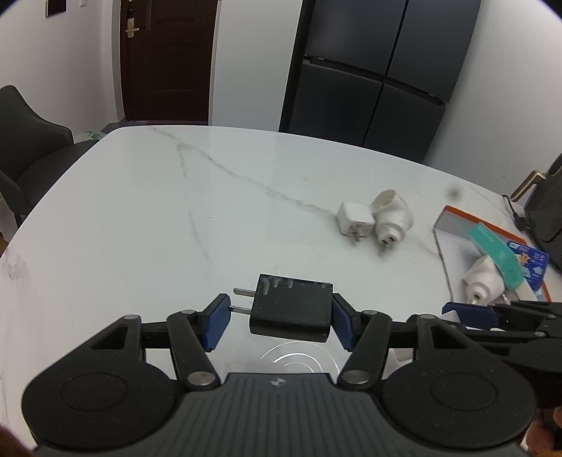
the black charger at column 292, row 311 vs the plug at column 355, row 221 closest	the black charger
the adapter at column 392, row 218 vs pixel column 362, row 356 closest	pixel column 362, row 356
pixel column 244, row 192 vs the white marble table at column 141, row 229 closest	the white marble table at column 141, row 229
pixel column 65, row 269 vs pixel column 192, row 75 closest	pixel column 65, row 269
